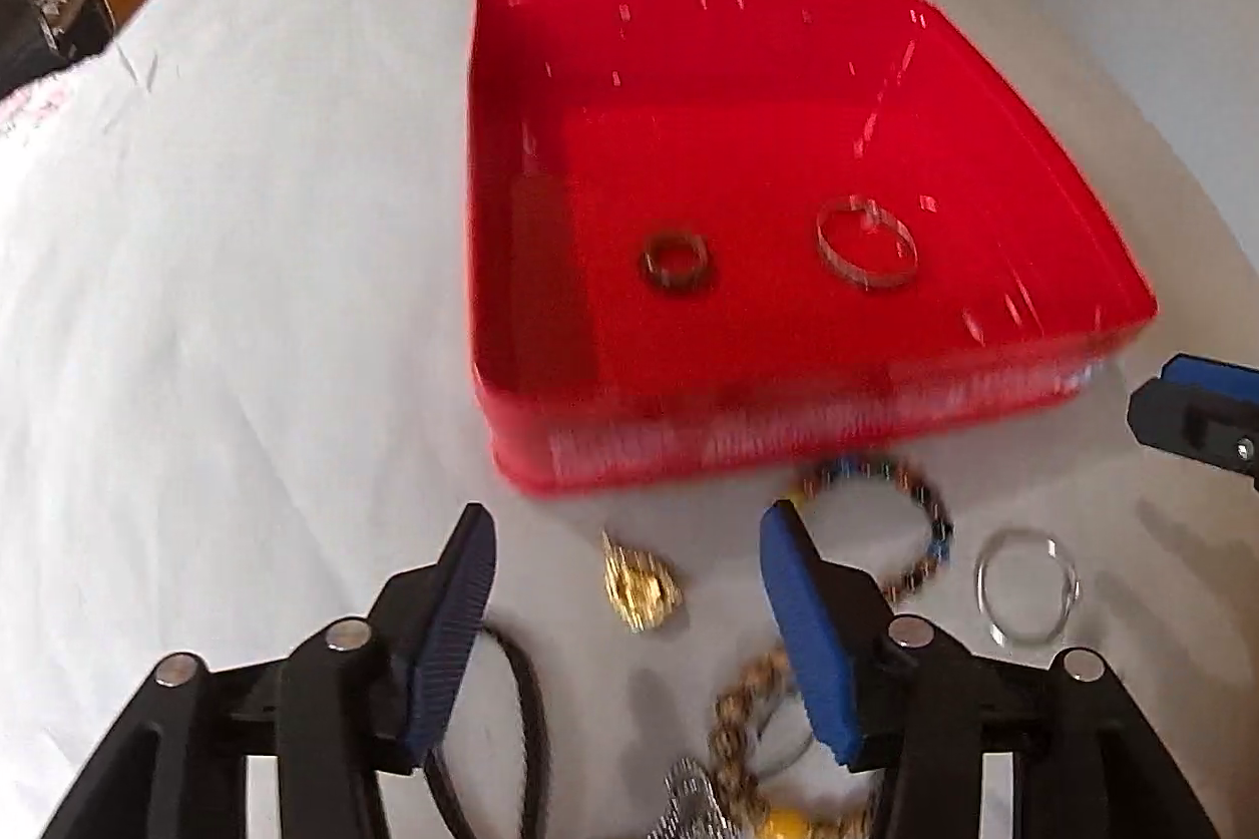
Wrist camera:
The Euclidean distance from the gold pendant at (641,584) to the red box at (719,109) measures 240 mm.
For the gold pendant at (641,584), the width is 20 mm.
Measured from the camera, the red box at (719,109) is 304 mm away.
